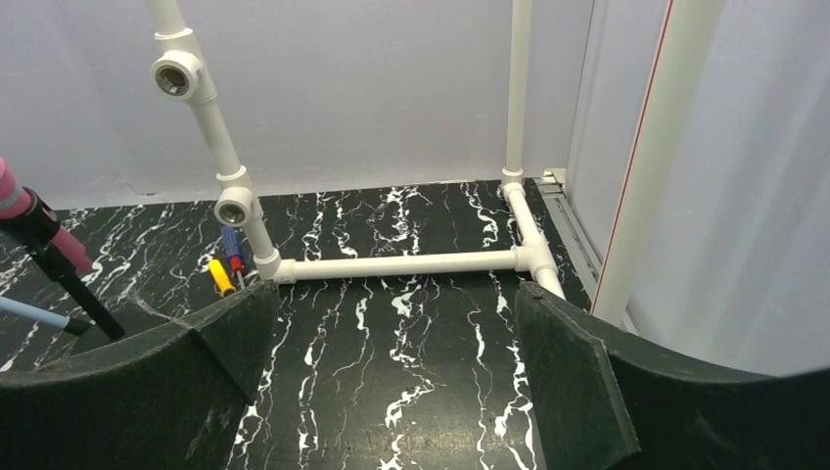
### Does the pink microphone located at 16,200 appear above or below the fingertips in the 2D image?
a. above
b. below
a

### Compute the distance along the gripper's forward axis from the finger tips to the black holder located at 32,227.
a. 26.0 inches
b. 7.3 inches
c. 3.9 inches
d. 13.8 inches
b

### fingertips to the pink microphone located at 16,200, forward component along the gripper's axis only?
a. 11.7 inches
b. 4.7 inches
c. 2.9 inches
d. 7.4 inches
d

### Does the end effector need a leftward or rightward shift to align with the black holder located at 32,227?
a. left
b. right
a

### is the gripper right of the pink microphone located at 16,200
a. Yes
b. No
a

